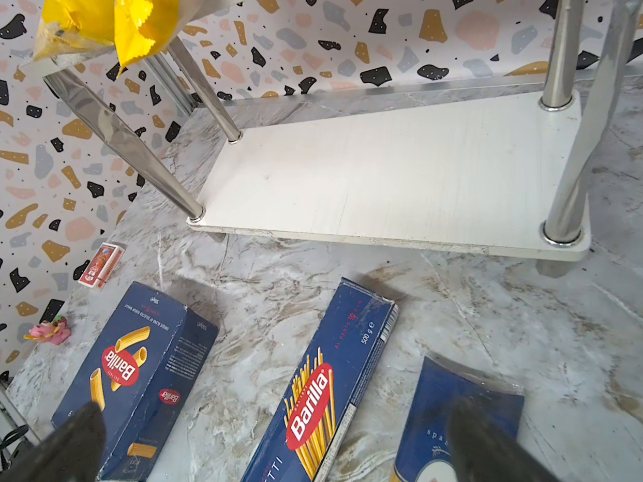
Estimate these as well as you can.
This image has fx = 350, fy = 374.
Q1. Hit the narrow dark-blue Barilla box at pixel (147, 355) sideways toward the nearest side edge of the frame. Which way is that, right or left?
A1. left

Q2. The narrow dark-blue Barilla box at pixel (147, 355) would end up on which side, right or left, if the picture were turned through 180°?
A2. right

